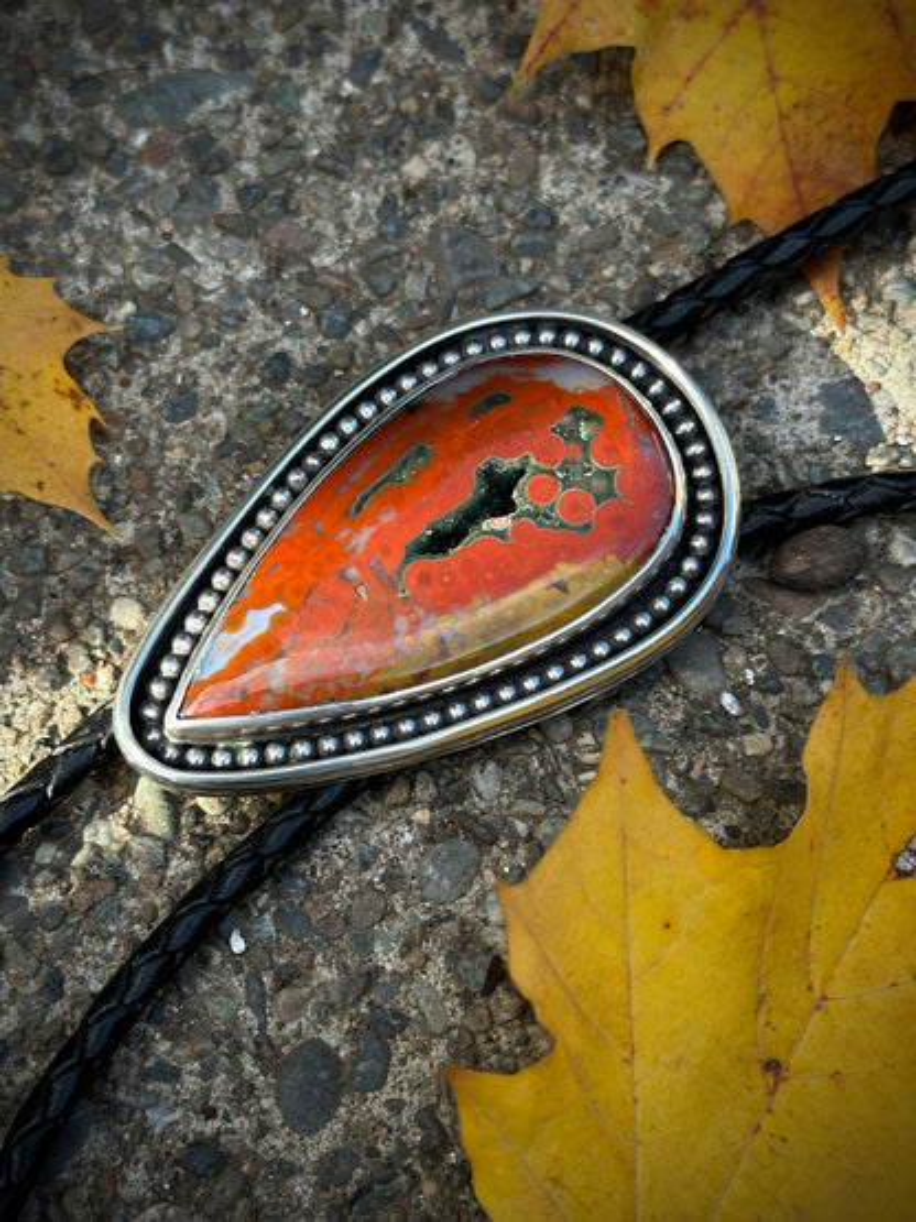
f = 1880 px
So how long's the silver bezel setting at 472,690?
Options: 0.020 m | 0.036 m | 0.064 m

0.064 m

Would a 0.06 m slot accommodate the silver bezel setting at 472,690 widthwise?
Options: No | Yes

Yes

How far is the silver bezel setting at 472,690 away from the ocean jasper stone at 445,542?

0.014 m

